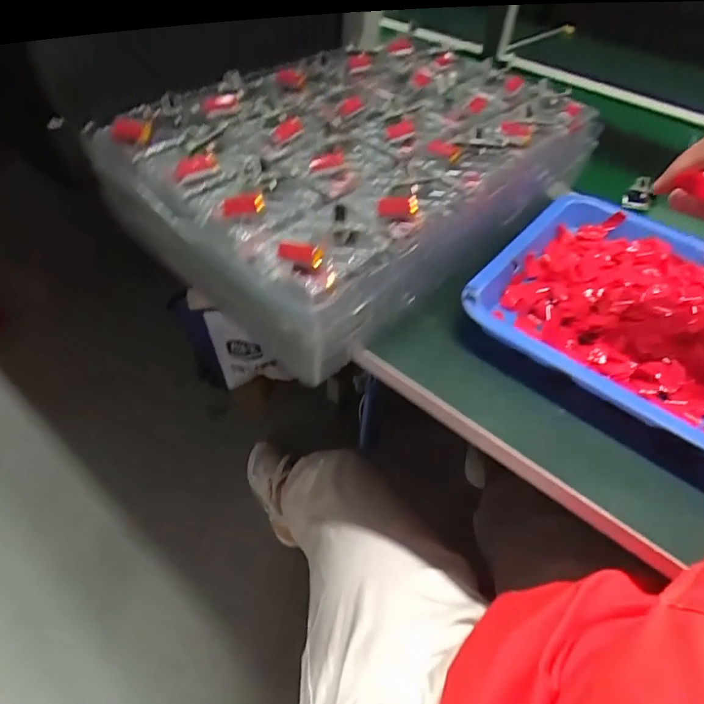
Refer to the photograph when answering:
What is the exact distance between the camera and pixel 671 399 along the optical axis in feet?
1.229

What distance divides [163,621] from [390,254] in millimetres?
843

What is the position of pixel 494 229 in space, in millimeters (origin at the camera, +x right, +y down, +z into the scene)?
(136, -118, 454)

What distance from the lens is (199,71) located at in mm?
480

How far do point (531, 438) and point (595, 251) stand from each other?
0.236 meters

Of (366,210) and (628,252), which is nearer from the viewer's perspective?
(366,210)

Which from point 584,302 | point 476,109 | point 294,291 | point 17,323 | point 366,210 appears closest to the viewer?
point 294,291

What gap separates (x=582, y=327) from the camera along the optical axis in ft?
1.361

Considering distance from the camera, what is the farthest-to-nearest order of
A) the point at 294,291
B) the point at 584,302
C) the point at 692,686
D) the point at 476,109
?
the point at 476,109 > the point at 584,302 > the point at 294,291 > the point at 692,686

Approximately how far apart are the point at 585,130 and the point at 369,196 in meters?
0.303

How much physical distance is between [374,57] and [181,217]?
0.359m

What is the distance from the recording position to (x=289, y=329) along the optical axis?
1.084ft

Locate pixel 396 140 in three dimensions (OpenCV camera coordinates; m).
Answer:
(0.040, -0.191, 0.427)

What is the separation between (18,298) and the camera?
1244 mm

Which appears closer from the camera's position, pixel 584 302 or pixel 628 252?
pixel 584 302

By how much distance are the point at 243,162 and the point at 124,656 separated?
2.864 ft

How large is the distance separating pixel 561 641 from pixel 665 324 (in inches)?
11.09

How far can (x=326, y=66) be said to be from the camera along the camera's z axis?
1.629ft

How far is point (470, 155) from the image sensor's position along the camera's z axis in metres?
0.420

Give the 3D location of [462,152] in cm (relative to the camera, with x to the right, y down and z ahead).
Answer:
(9.7, -17.5, 41.6)

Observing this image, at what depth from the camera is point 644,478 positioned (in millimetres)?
354

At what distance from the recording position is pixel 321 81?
504mm

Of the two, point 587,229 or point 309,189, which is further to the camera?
point 587,229
